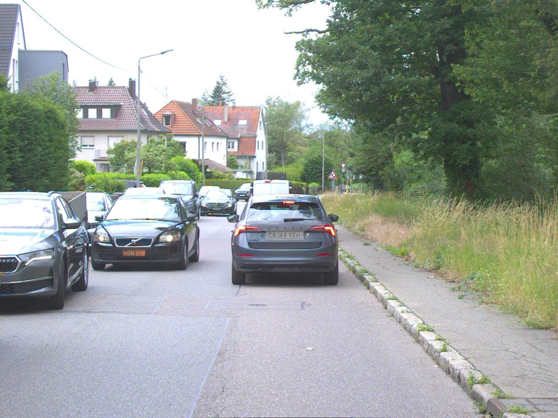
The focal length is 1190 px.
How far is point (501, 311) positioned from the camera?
14.2 meters

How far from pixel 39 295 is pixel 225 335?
112 inches

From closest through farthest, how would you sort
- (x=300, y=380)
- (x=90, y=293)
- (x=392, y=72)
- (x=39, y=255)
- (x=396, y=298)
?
(x=300, y=380) < (x=39, y=255) < (x=396, y=298) < (x=90, y=293) < (x=392, y=72)

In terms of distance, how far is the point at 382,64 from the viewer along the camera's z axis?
109 ft

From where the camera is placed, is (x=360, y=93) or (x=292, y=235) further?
(x=360, y=93)

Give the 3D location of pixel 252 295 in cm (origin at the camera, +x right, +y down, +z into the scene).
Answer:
(-39, 127, 1765)

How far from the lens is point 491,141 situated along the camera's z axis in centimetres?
3486

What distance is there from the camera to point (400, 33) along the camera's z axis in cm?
3384

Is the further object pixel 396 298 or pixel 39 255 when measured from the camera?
pixel 396 298

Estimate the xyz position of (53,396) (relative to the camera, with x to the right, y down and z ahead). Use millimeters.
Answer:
(-1650, 1366, 8762)

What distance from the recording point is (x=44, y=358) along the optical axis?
10707 mm

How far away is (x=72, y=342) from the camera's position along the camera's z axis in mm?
11782

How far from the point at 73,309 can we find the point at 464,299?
5.13 m

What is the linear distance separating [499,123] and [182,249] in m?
18.9

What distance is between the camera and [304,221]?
18.2 meters

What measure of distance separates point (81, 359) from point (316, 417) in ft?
10.3

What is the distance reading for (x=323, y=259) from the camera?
18065mm

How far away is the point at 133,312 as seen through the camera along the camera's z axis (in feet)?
49.2

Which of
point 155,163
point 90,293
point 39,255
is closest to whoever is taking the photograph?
point 39,255

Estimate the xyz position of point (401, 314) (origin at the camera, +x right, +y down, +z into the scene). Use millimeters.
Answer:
(1498, 1289, 14630)

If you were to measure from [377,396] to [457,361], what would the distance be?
1.38m

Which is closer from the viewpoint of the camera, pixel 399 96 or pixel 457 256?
pixel 457 256

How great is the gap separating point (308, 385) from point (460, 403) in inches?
51.7
